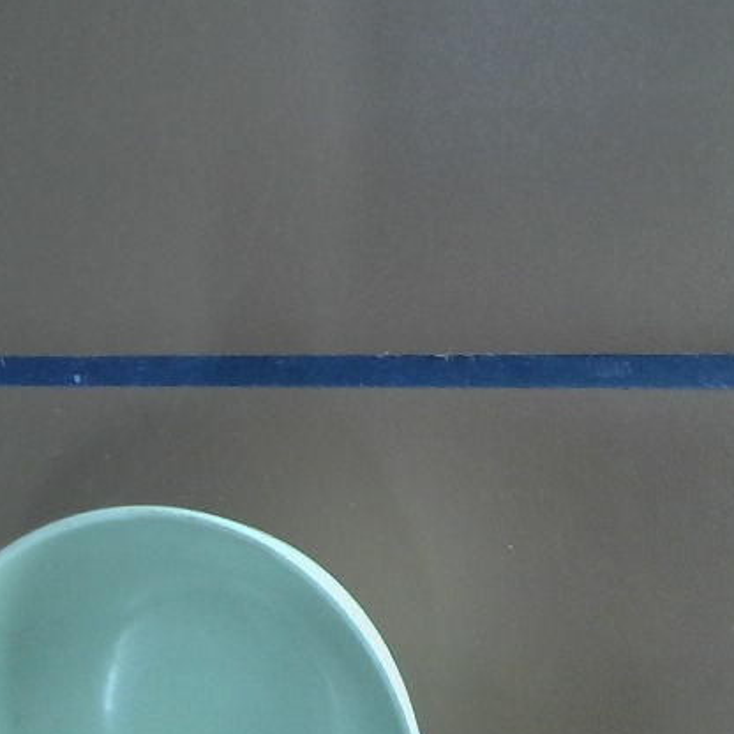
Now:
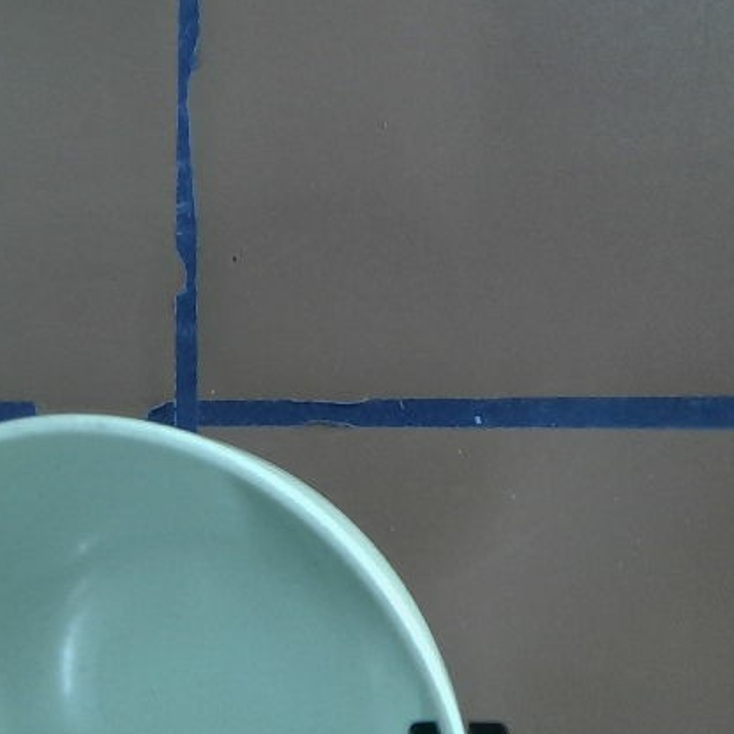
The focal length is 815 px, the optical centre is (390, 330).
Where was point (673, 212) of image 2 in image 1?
[270, 177]
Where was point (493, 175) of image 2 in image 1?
[108, 132]
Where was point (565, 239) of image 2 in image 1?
[172, 198]
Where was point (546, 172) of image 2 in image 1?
[158, 131]
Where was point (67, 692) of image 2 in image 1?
out of view
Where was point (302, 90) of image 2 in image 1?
out of view
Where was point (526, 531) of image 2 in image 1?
[116, 492]
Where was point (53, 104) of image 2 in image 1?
out of view
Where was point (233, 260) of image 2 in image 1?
out of view
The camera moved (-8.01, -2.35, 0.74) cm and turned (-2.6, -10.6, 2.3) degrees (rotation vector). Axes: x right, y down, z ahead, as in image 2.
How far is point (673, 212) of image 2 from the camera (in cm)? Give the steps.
Same point in image 1: (270, 177)
Lens distortion: small
Without the rotation = (270, 177) rotated by (2.6, 10.6, -2.3) degrees = (414, 142)
Shift in x = 414 - 673 = -259 px
Pixels from centre = 414 - 390 = 24 px
Depth = (focal length × move right - pixels from centre × move ahead) / shift = (815 × (-8.01) - 24 × 0.74) / (-259) = (-6528.15 - 17.76) / (-259) = -6545.91 / (-259) = 25.3 cm
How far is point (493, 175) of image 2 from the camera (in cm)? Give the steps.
Same point in image 1: (108, 132)
Lens distortion: small
Without the rotation = (108, 132) rotated by (2.6, 10.6, -2.3) degrees = (258, 111)
Shift in x = 258 - 493 = -235 px
Pixels from centre = 258 - 390 = -132 px
Depth = (focal length × move right - pixels from centre × move ahead) / shift = (815 × (-8.01) - (-132) × 0.74) / (-235) = (-6528.15 - (-97.68)) / (-235) = -6430.47 / (-235) = 27.4 cm
